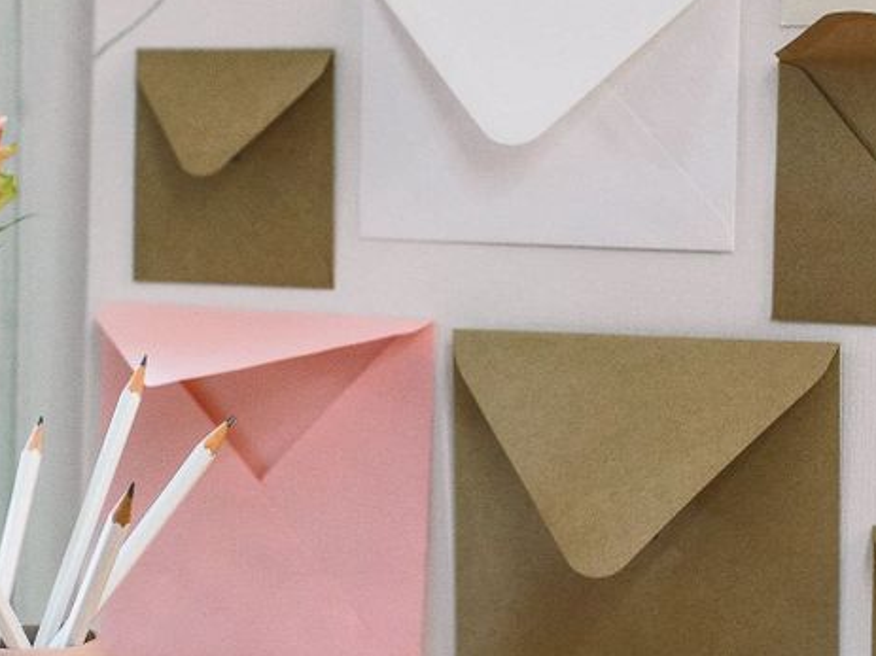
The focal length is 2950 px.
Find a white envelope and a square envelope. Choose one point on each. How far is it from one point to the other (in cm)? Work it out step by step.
White envelope: at (553, 95), depth ≈ 114.7 cm
Square envelope: at (648, 547), depth ≈ 116.5 cm
Offset across the image ≈ 17.9 cm
Depth offset = 116.5 - 114.7 = 1.8 cm
Total distance = √(offset across the image² + depth offset²) = √(17.9² + 1.8²) = 18.0 cm
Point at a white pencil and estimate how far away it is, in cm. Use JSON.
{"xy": [91, 507], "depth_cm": 109.0}
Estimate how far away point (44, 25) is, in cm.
126.9
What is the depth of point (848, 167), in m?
1.122
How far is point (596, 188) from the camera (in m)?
1.157
